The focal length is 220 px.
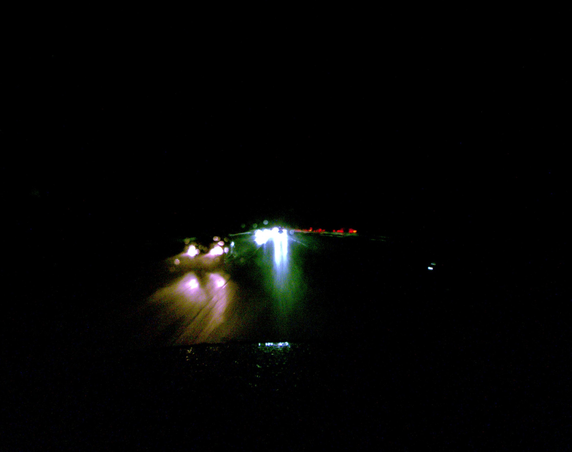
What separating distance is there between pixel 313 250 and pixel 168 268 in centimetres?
969

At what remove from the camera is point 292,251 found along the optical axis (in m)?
15.9

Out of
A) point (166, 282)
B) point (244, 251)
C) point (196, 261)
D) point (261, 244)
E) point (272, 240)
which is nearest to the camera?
point (166, 282)

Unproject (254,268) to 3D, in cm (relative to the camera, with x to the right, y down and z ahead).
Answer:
(-139, 185, 932)

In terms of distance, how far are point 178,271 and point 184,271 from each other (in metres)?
0.34

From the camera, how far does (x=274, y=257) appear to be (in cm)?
1287

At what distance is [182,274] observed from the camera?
864 centimetres

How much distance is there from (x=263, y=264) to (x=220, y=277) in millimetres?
3134

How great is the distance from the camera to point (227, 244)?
10.8 m

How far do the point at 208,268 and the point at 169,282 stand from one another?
7.69ft

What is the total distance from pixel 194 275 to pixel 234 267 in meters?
1.74

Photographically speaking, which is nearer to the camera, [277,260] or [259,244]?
[277,260]

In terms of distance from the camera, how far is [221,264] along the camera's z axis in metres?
9.86

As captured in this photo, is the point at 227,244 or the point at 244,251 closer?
the point at 227,244

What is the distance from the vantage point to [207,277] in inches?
306

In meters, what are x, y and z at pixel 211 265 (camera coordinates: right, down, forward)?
(-3.35, 1.78, 9.66)

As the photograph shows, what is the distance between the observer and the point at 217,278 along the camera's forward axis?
300 inches

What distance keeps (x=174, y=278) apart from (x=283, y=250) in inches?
392

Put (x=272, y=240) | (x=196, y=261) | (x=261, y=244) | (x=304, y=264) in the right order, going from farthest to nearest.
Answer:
1. (x=272, y=240)
2. (x=261, y=244)
3. (x=304, y=264)
4. (x=196, y=261)

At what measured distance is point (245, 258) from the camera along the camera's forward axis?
1283 centimetres

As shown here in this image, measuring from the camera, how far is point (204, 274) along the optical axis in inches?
370

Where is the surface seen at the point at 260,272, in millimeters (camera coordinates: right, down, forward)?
(-1016, 1854, 8573)

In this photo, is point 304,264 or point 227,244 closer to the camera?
point 304,264
